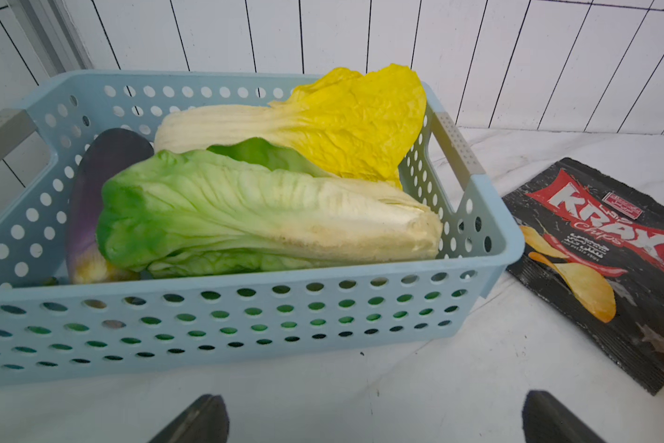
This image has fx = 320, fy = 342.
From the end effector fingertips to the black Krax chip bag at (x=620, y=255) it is 26 centimetres.
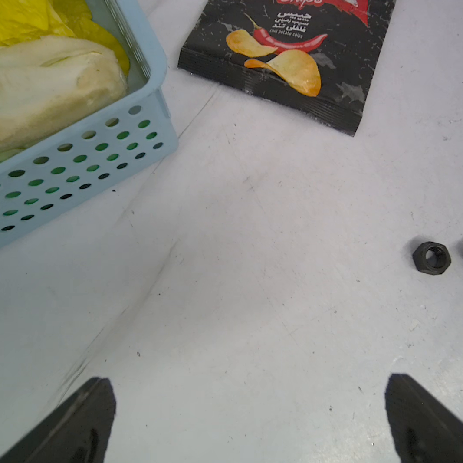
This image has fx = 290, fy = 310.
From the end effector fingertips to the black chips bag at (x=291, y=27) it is 26 centimetres.
